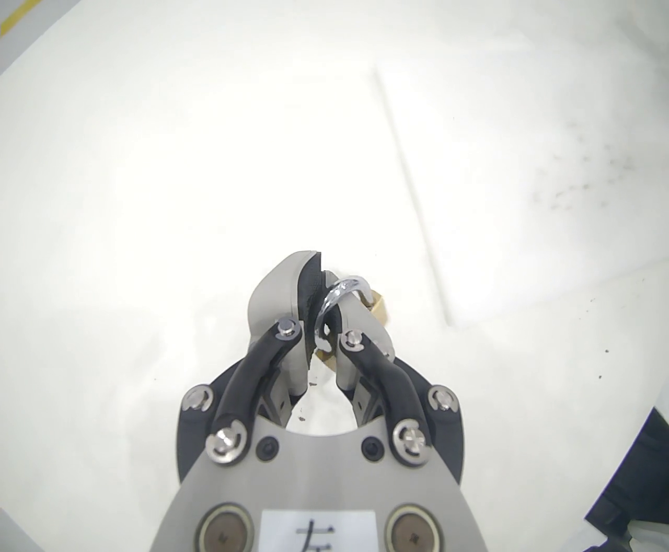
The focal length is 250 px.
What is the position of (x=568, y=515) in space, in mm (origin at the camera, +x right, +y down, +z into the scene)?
(207, 203, 179)

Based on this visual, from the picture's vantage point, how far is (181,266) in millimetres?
164

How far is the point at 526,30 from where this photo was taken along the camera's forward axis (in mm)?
191

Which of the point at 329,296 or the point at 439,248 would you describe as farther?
the point at 439,248

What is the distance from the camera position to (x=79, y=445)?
155 millimetres

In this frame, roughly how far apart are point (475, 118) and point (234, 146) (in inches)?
7.06

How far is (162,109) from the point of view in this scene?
167 millimetres

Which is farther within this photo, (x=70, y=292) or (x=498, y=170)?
(x=498, y=170)

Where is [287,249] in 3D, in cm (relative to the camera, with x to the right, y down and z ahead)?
(-2.6, -1.8, 16.9)

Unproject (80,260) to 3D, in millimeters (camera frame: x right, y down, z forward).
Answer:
(-165, -11, 159)

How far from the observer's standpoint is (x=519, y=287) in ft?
0.590

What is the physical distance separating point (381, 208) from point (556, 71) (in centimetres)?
20.7

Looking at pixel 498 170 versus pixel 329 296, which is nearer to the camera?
pixel 329 296

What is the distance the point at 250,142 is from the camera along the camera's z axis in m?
0.170

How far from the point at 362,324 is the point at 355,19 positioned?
0.231 m

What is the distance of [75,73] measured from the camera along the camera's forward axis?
6.42 inches

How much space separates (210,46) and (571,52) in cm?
31.0

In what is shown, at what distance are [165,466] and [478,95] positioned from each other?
35.1cm

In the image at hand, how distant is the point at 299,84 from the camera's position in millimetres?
174

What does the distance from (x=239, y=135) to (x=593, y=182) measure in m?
0.282

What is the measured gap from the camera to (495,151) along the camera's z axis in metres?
0.182
